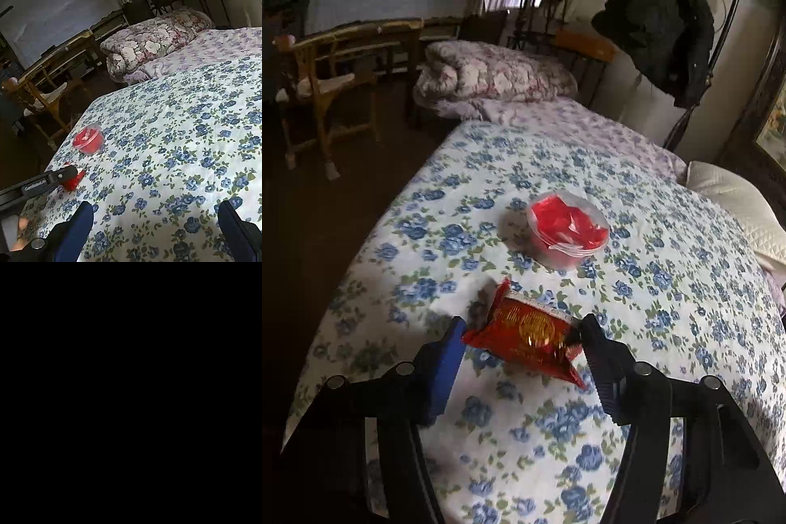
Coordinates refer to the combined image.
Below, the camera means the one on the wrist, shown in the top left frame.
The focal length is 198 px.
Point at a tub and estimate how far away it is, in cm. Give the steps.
Location: (88, 139)
Edge pixels: (78, 150), (101, 131)
Apparent span = √((101 − 78)² + (150 − 131)²) = 30 px
Physical span ≈ 4.8 cm
Distance = focal length × physical span ÷ apparent span = 198 × 4.8 ÷ 30 = 31.7 cm
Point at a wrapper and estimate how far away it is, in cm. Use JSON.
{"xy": [74, 181], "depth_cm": 26.8}
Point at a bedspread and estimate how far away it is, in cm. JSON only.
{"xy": [220, 142], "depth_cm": 21.9}
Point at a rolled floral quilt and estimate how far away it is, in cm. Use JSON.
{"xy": [156, 40], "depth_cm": 114.1}
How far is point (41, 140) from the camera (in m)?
1.90
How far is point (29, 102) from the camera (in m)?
1.28
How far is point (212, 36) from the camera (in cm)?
112.5
